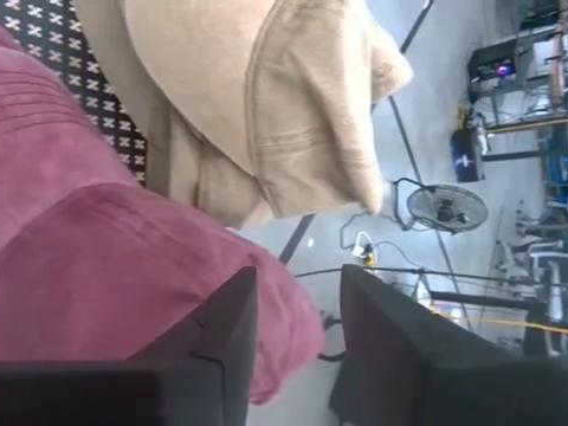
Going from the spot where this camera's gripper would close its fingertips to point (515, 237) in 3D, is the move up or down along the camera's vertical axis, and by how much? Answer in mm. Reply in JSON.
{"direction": "down", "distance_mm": 251}

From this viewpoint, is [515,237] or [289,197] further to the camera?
[515,237]

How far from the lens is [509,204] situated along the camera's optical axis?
4.428 meters

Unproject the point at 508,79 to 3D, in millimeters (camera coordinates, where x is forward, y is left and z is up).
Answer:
(4333, -2486, 1478)

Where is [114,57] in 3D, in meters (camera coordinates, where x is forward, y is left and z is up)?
(0.240, 0.109, 0.100)

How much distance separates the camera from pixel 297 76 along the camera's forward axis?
21.4 cm

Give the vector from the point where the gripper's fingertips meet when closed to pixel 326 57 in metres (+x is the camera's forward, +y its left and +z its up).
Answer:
(0.102, -0.017, 0.105)

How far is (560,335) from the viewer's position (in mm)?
1872

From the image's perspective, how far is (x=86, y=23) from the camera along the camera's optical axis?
0.233m

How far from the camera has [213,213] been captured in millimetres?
259

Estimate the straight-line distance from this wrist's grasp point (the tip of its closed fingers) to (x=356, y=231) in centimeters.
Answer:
238.7

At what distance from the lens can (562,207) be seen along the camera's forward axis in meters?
4.092

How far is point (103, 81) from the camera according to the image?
0.247 metres

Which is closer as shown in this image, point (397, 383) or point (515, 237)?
point (397, 383)

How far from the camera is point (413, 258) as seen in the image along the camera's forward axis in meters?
3.063

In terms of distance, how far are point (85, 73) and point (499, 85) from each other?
5.067 meters

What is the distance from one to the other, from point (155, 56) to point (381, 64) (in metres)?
0.155

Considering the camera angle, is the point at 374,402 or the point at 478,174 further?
the point at 478,174

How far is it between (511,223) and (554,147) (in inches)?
35.62

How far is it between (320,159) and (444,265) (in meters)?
3.619

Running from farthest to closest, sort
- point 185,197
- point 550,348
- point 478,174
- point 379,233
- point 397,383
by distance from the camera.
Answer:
1. point 478,174
2. point 379,233
3. point 550,348
4. point 185,197
5. point 397,383

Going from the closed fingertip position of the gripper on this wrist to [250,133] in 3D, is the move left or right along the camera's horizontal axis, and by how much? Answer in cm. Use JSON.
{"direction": "left", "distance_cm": 2.7}

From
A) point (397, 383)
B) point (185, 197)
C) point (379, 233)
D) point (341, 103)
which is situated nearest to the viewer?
point (397, 383)

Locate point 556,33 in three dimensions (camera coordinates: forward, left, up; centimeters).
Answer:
(440.9, -306.3, 201.6)

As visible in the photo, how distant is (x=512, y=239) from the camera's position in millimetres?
4328

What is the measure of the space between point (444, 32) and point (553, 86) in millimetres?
1342

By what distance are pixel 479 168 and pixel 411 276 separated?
188.4 cm
